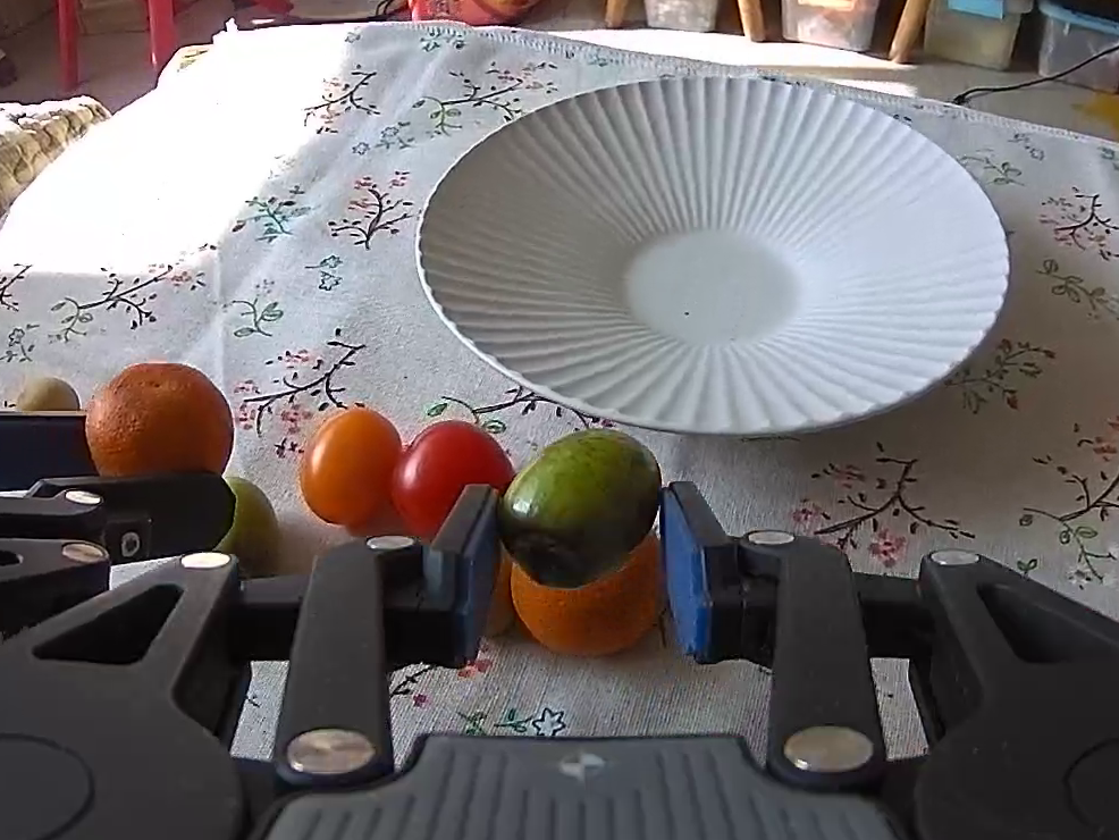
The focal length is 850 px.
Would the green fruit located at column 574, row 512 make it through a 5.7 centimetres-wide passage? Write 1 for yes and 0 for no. 1
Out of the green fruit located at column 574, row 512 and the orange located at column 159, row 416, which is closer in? The green fruit
